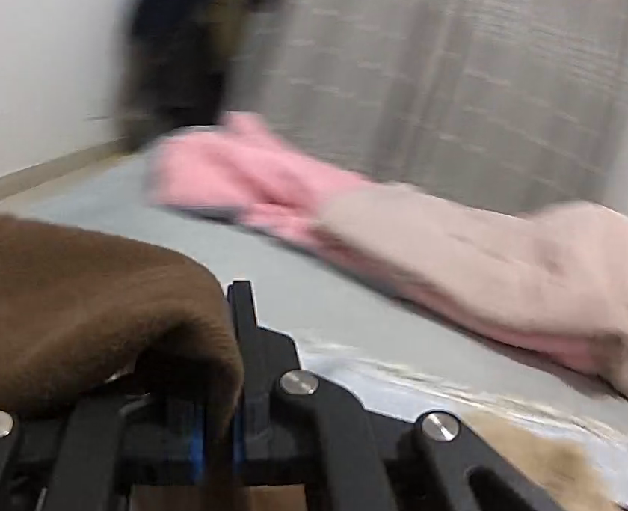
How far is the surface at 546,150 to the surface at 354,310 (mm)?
2000 millimetres
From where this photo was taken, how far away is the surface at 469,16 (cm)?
Looks like 198.4 centimetres.
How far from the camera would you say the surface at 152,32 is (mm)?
1680 millimetres, roughly.
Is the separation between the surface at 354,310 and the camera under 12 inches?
No.
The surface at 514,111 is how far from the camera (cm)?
Roughly 213.8 centimetres from the viewpoint.
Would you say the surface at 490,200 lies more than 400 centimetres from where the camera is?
No.
